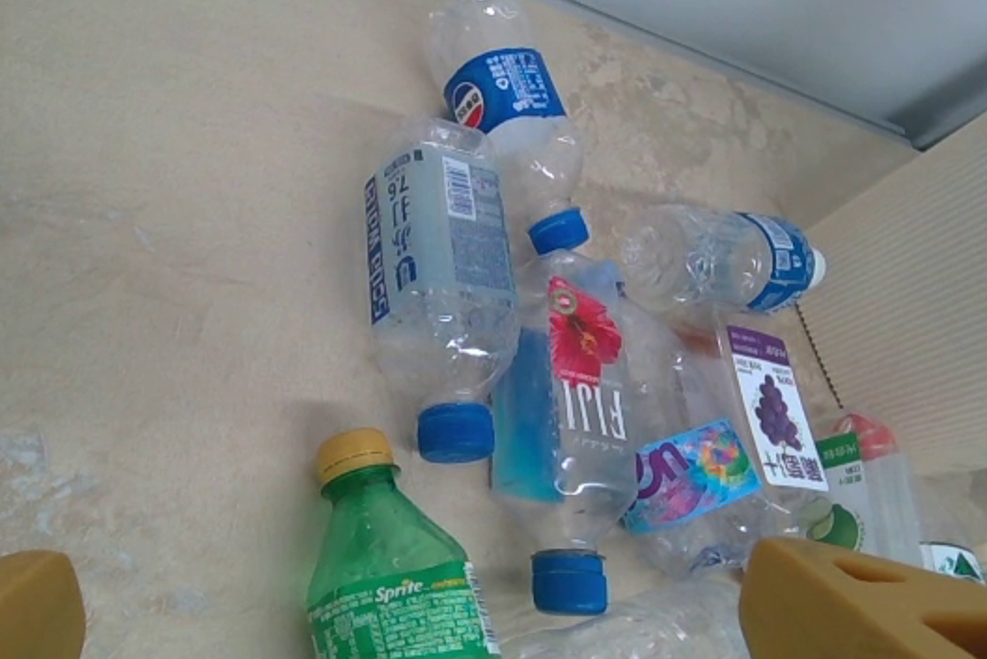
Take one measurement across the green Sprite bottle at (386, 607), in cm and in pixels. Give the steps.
True size ≈ 5.9 cm
Edges: (311, 627), (477, 585)
Size in the image = √((477 - 311)² + (627 - 585)²) = 171 px
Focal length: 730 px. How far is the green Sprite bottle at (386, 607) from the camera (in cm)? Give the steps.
Distance from the camera = focal length · true size / size in the image = 730 · 5.9 / 171 = 25.2 cm
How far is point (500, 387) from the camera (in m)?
0.34
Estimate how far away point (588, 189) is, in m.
0.48
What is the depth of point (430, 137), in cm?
34.7
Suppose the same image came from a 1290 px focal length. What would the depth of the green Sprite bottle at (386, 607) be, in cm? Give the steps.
Distance from the camera = focal length · true size / size in the image = 1290 · 5.9 / 171 = 44.5 cm
